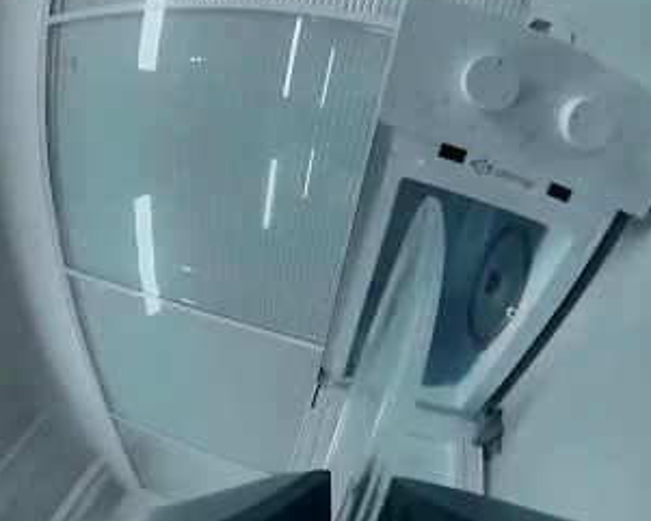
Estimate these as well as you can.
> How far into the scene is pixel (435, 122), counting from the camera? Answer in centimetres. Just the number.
24.0
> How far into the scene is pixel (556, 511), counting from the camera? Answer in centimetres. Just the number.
19.1
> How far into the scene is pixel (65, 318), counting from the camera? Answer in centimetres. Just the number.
170.3
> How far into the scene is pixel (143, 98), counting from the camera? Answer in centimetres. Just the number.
110.1
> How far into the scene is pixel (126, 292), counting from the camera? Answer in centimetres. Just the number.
148.5
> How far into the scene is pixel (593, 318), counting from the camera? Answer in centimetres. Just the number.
24.9
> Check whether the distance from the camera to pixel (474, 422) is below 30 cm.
No
